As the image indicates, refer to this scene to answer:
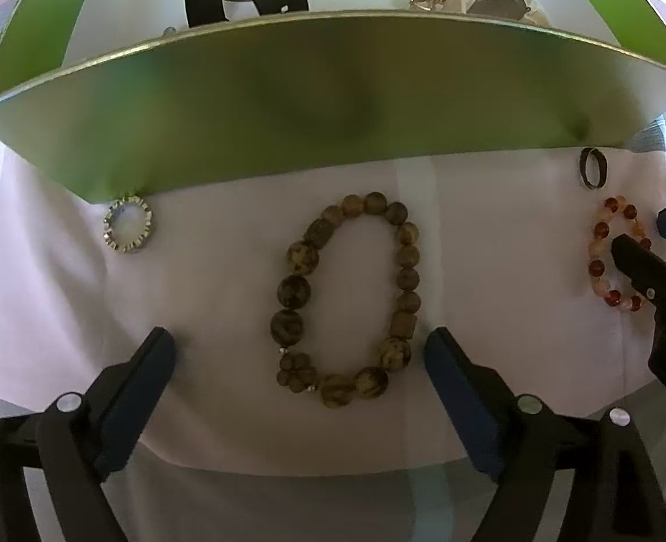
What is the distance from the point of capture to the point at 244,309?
11.6cm

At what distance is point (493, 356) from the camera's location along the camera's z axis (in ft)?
0.40

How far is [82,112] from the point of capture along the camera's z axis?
0.210 ft

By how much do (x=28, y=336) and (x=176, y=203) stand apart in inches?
3.44

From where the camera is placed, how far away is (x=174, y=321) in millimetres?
113

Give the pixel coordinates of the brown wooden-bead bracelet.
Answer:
(348, 299)

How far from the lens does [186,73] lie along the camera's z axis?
0.207 feet

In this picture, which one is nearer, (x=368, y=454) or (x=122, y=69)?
(x=122, y=69)

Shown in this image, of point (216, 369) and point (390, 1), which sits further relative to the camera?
point (390, 1)

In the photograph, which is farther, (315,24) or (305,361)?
(305,361)

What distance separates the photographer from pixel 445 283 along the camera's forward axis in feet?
0.41

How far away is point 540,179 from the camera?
13.6cm

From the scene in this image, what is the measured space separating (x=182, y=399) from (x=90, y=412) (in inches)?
1.87

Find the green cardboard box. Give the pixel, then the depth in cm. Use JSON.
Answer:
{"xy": [298, 111], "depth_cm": 8.8}

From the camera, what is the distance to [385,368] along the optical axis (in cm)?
11.6

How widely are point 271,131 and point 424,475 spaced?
0.13m

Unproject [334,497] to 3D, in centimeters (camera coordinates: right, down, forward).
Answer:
(0.3, 8.0, 10.8)

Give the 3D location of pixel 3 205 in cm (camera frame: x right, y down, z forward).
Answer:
(-15.3, -2.6, 11.0)

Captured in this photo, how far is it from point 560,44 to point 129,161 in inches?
5.17
